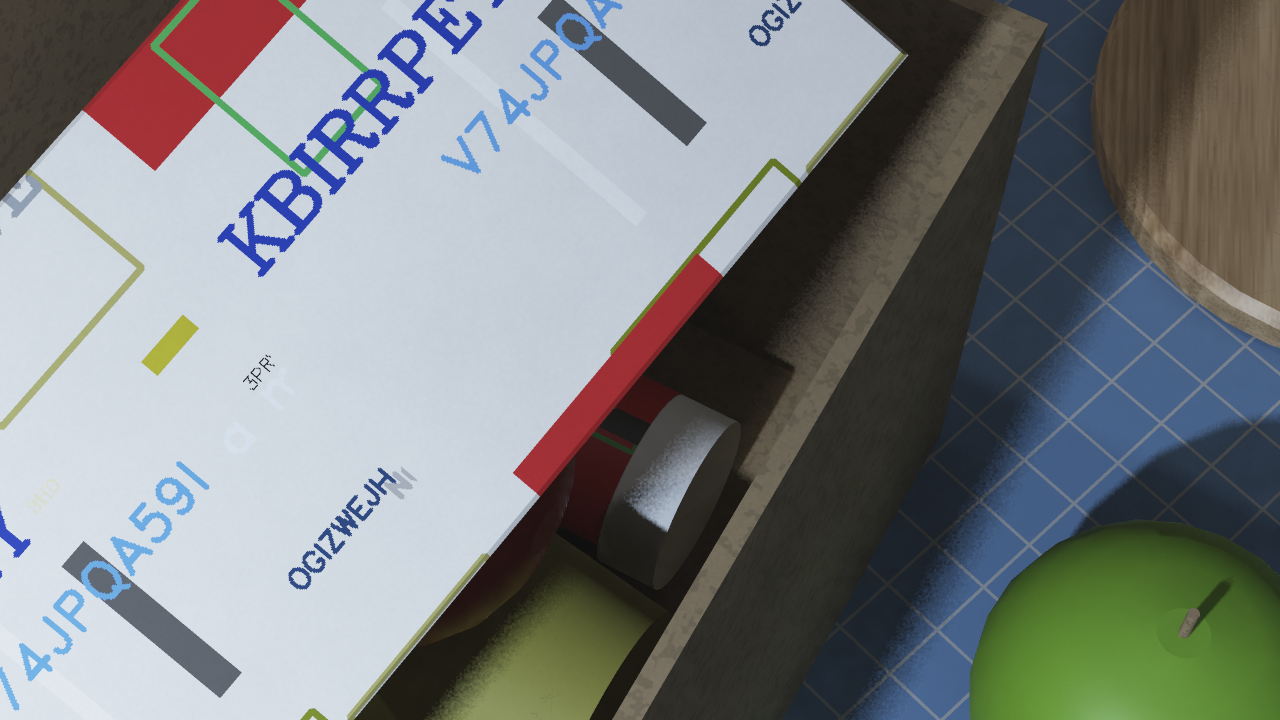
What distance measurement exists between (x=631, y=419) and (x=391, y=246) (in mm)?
196

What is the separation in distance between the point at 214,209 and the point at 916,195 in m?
0.205

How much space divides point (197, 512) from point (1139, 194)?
342 mm

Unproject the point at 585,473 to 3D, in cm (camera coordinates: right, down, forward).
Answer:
(-1.3, 2.6, 59.0)

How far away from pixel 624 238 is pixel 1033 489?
257 mm

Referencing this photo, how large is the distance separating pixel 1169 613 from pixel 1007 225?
162mm

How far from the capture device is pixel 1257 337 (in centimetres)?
65.7

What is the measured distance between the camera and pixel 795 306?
623mm

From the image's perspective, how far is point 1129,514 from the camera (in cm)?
63.5

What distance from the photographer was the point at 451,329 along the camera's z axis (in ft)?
1.320

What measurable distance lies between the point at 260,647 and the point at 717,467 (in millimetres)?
227

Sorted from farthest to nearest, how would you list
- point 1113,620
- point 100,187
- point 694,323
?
point 694,323, point 1113,620, point 100,187

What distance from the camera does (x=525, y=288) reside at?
405 millimetres

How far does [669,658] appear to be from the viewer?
0.431m

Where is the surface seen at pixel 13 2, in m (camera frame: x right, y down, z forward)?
(-0.130, -0.074, 0.533)

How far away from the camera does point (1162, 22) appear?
693mm

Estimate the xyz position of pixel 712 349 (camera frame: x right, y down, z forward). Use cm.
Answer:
(1.8, -0.3, 65.3)

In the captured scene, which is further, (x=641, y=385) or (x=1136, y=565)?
(x=641, y=385)

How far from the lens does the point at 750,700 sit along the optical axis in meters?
0.539

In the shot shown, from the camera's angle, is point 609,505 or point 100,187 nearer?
point 100,187

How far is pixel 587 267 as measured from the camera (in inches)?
15.99

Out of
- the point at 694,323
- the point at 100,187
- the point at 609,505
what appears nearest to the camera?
the point at 100,187
